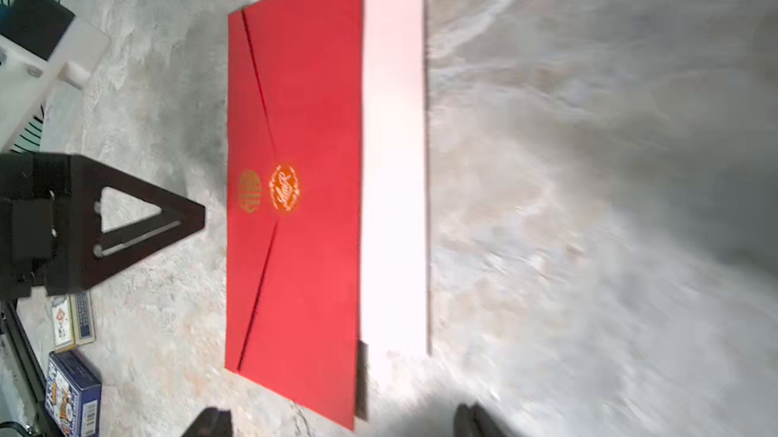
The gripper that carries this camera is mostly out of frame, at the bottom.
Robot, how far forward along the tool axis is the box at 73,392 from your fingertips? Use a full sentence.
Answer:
The fingertips would draw level with the box at 73,392 after a forward move of 20.5 centimetres.
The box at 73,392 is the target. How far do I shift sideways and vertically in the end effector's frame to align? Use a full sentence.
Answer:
The in-plane displacement from the gripper axis to the box at 73,392 amounts to 25.4 centimetres to the left and 24.3 centimetres down.
